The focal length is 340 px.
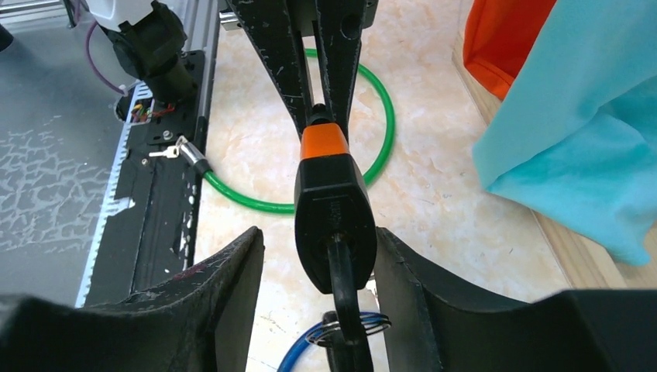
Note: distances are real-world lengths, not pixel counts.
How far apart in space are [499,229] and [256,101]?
38.1 centimetres

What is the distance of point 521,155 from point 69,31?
83.3 cm

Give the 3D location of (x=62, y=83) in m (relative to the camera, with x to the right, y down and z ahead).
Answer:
(-0.470, -0.185, 0.584)

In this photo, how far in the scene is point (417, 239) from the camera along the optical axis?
381 mm

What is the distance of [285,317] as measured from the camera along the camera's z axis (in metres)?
0.35

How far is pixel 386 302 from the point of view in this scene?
0.12 meters

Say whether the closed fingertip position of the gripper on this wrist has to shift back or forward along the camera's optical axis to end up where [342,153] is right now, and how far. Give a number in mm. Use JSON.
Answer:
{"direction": "back", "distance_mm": 46}

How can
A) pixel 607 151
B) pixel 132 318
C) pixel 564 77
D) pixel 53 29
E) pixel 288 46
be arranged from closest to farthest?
pixel 132 318 → pixel 288 46 → pixel 564 77 → pixel 607 151 → pixel 53 29

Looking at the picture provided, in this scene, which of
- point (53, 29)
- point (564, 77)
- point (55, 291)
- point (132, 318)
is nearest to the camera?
point (132, 318)

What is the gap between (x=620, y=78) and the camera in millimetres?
243

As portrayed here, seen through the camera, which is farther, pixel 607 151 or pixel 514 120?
pixel 607 151

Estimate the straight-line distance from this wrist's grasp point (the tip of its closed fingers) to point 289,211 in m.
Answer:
0.27

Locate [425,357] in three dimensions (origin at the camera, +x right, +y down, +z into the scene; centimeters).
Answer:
(2.2, 3.8, 7.6)

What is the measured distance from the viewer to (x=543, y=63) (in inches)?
8.62

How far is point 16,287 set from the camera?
400mm

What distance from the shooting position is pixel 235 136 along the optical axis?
48.8 cm

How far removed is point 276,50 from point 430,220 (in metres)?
0.31

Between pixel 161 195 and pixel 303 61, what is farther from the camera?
pixel 161 195

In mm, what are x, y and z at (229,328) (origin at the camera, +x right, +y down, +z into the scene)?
(-28, 40, 95)

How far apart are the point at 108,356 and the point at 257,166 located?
419 mm

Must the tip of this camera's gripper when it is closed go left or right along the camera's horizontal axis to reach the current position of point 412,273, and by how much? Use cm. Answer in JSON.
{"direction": "right", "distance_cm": 2.7}

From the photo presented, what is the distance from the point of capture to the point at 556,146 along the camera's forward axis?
340mm

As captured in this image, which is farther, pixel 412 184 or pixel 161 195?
pixel 161 195

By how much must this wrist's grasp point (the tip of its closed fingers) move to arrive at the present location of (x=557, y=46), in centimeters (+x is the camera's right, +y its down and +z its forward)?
(14.8, -11.0, 6.0)

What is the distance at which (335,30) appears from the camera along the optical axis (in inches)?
4.90

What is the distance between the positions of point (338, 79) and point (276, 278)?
288 mm

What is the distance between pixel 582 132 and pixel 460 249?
0.567 ft
